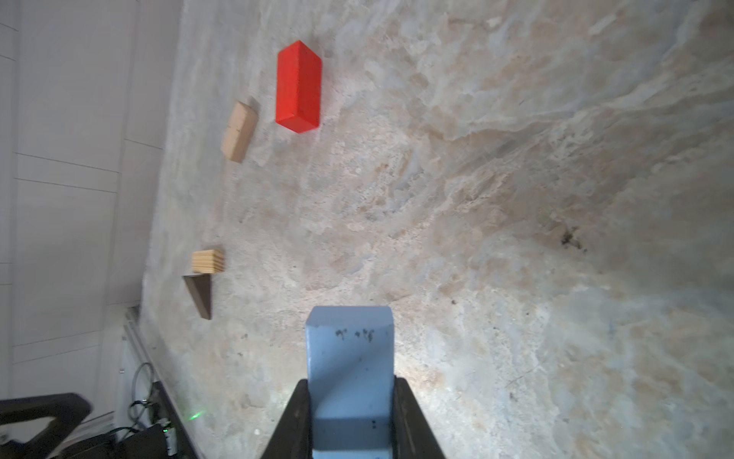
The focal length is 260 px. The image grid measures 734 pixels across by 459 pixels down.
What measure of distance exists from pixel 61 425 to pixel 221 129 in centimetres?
32.3

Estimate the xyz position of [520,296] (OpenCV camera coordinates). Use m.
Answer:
(0.098, 0.027, 0.151)

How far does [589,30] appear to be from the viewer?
134mm

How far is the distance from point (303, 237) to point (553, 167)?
20.1 centimetres

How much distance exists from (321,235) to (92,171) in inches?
19.91

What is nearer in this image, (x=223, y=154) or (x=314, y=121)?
(x=314, y=121)

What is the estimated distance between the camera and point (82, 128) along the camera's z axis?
1.432 feet

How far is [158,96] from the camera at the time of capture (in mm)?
490

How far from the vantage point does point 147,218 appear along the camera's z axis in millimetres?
552

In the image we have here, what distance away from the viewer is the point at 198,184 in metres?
0.390

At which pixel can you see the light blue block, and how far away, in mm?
(349, 369), 83 mm

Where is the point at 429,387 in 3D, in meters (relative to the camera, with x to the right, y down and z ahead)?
(0.054, 0.093, 0.183)

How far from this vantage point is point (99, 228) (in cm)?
50.1

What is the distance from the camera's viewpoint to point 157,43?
0.463 meters

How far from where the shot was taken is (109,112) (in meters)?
0.452

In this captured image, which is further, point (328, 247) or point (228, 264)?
point (228, 264)

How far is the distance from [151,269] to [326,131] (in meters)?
0.482

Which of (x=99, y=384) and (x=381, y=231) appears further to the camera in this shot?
(x=99, y=384)
